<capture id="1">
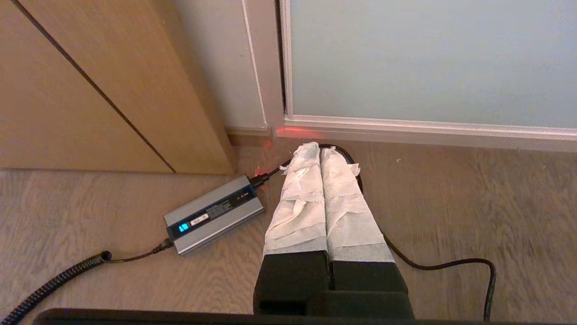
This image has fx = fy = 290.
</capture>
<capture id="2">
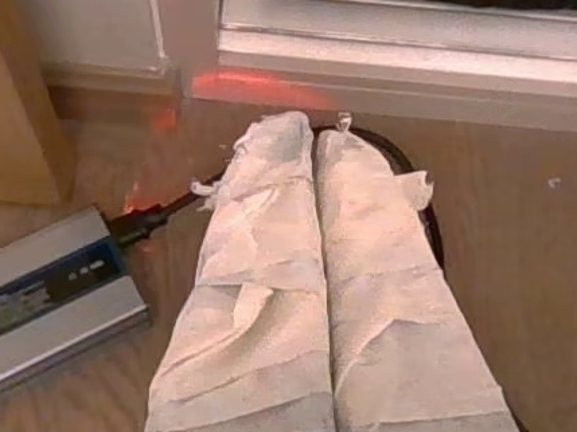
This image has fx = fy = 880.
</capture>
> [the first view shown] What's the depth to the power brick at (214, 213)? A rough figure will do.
Depth: 68cm.
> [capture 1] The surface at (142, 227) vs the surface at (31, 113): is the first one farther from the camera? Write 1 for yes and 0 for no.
1
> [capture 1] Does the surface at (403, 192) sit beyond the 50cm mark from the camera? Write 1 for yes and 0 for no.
1
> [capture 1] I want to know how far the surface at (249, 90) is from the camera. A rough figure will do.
That's 64cm.
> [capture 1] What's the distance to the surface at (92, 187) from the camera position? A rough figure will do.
77cm or so.
